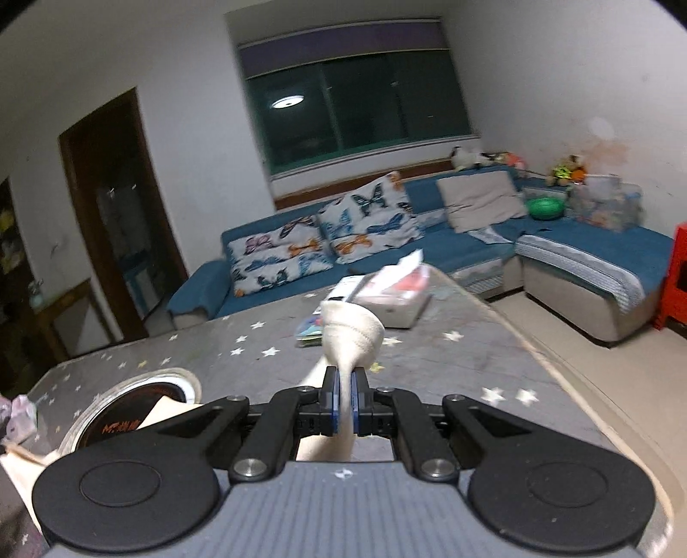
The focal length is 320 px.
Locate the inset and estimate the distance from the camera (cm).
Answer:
(129,412), 42.4 cm

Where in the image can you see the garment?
(350,337)

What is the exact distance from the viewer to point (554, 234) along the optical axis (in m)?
1.45

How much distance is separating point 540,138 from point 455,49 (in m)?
1.42

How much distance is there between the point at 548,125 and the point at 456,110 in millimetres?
1217

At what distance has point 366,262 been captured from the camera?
1840 millimetres

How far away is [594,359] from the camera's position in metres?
1.05

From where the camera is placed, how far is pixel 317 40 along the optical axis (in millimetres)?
2285

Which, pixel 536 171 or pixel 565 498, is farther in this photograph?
pixel 536 171

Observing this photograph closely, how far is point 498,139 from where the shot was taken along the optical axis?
243.9 cm

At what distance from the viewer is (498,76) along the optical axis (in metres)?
2.01

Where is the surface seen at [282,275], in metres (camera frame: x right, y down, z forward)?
(-0.354, -0.125, 1.843)

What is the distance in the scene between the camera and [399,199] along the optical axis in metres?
2.03

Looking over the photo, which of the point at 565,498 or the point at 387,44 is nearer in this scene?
the point at 565,498

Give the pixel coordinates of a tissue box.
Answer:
(395,296)

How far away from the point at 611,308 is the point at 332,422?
1438 millimetres

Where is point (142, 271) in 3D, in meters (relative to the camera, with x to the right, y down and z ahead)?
(-2.340, -0.299, 3.184)

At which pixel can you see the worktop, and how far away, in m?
[451,365], 0.363 m

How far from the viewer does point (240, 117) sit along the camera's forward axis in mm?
1908

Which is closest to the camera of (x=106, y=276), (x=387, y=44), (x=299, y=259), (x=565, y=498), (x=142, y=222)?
(x=565, y=498)

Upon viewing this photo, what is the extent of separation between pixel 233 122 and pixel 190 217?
0.76 m
